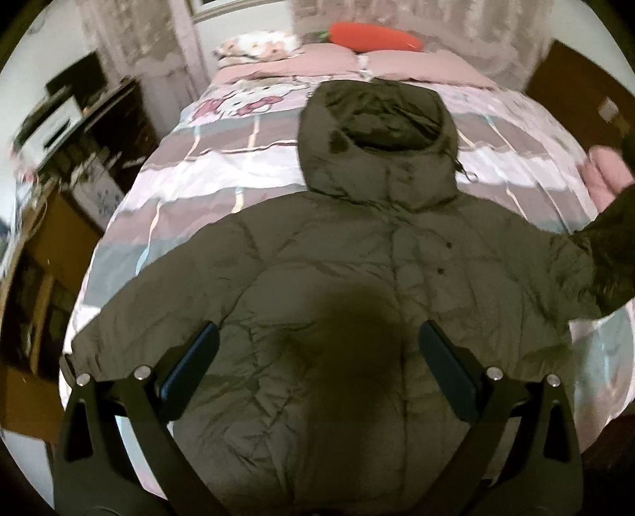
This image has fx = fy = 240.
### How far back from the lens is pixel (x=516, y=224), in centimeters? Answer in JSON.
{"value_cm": 33.9}

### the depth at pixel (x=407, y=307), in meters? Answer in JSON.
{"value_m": 0.301}

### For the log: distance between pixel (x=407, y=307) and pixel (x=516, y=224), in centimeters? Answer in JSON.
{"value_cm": 27.8}

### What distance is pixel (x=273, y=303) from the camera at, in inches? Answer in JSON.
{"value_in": 11.9}

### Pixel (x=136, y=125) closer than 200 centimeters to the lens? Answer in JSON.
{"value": true}

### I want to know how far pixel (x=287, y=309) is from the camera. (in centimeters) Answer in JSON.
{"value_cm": 30.0}

